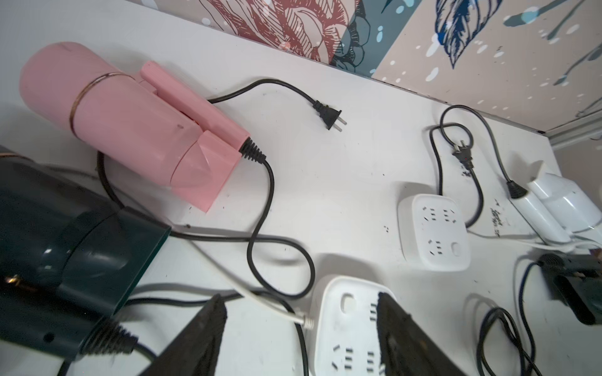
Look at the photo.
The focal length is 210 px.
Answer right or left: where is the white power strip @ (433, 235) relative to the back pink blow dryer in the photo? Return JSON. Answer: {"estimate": "right"}
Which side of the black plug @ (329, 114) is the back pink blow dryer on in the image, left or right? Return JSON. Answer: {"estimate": "left"}
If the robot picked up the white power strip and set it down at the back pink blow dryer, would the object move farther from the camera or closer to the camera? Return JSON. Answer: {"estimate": "closer"}
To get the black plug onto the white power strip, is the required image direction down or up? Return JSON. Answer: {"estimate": "down"}
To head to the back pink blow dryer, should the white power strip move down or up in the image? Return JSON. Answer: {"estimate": "up"}
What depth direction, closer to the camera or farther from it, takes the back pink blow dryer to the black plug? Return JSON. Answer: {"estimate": "farther"}
